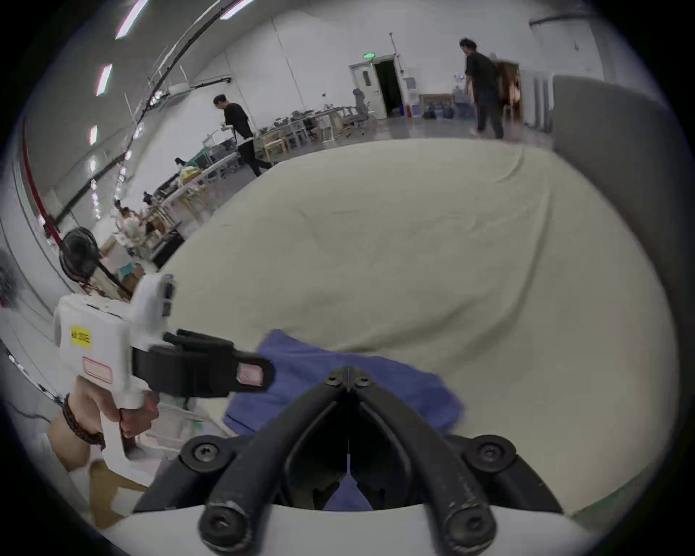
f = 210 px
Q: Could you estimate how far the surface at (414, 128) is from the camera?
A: 140.4 in
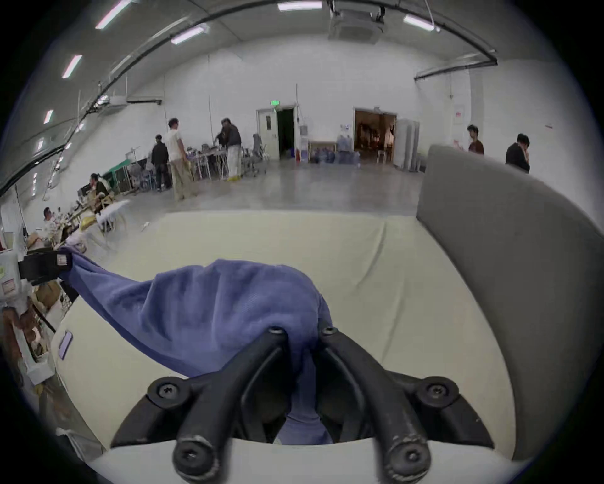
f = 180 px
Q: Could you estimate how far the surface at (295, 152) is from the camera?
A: 236.1 in
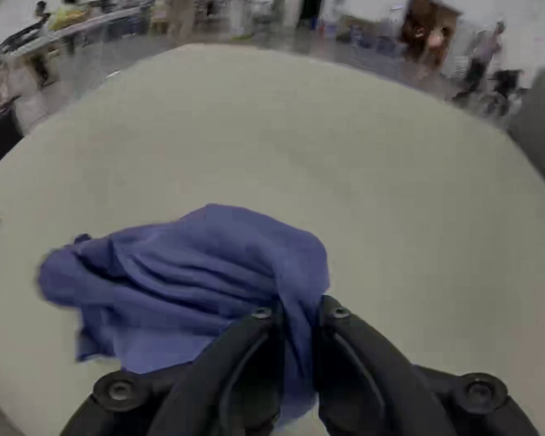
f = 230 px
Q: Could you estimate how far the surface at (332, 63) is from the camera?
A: 37.5 in
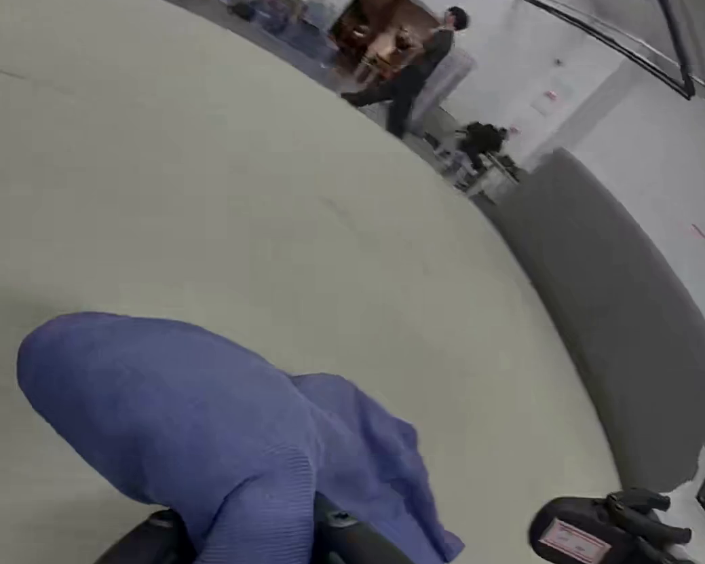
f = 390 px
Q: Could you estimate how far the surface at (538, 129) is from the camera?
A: 281.3 in
